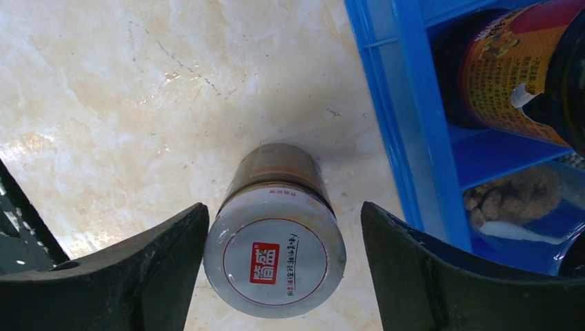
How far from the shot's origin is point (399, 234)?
0.103 metres

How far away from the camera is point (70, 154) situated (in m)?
0.206

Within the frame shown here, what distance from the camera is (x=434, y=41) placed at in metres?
0.178

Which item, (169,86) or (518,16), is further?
(169,86)

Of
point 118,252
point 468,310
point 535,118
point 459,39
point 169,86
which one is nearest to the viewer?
point 468,310

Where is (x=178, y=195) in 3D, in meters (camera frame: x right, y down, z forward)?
(-0.084, 0.021, 0.218)

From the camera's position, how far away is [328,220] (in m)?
0.123

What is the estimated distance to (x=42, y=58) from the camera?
0.186 metres

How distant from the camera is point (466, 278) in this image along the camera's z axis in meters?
0.064

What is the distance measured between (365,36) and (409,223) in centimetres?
13.4

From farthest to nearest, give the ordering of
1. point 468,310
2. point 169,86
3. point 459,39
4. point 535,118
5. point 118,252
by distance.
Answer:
point 169,86 > point 459,39 > point 535,118 > point 118,252 > point 468,310

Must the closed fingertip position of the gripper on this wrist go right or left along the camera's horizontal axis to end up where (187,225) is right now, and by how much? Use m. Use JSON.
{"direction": "left", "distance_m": 0.038}

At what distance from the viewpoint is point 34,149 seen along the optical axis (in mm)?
205

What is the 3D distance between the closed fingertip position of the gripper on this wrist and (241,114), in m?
0.082

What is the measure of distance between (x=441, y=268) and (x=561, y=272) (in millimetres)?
105

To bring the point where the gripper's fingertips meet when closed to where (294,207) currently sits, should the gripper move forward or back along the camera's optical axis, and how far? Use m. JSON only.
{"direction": "back", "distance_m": 0.030}

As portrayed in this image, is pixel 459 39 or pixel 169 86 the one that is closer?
pixel 459 39

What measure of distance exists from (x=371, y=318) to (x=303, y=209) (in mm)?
192

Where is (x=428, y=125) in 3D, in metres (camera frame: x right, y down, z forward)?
(0.054, -0.017, 0.118)

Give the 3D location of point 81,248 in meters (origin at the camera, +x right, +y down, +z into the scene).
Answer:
(-0.165, 0.063, 0.230)

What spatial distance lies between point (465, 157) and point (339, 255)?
109mm

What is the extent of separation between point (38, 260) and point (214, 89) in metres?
0.195

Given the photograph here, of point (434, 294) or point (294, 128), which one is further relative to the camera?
point (294, 128)

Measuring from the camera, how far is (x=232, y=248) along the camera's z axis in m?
0.123

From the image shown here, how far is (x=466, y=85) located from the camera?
143 millimetres

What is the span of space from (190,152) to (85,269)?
0.145 metres

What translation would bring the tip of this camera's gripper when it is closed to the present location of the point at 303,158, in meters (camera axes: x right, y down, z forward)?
(0.010, -0.026, 0.036)
